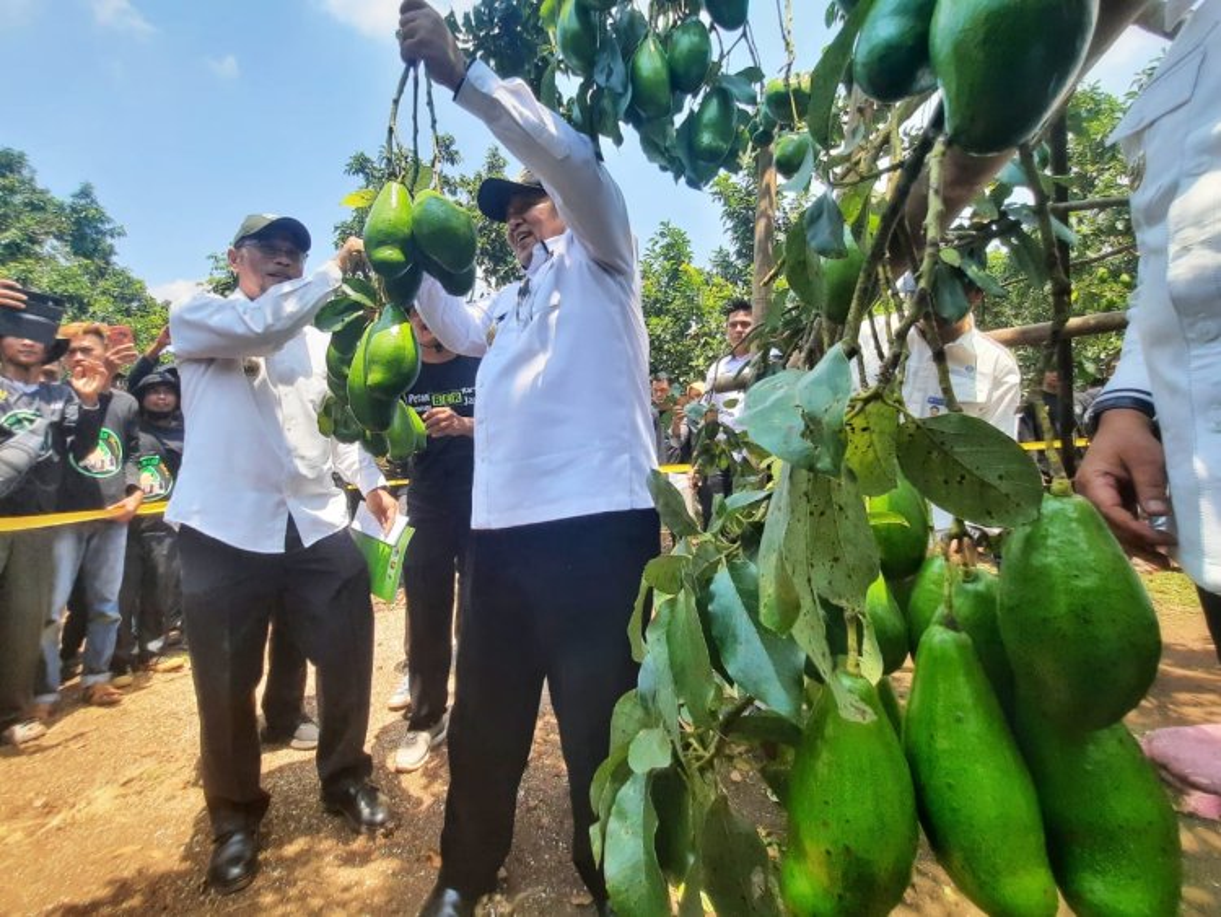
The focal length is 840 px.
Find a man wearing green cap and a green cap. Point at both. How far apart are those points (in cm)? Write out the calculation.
Man wearing green cap: pixel (269, 531), depth ≈ 217.5 cm
Green cap: pixel (271, 228), depth ≈ 230.5 cm
Offset across the image ≈ 82.4 cm
Depth offset = 230.5 − 217.5 = 13.0 cm
Straight-line distance = √(offset across the image² + depth offset²) = √(82.4² + 13.0²) = 83.4 cm
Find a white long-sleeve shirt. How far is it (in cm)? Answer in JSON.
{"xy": [554, 339], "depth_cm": 171.0}
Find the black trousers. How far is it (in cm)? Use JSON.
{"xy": [512, 660], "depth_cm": 173.6}
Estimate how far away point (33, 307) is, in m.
3.11
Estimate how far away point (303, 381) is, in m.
2.37
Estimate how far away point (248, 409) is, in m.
2.21
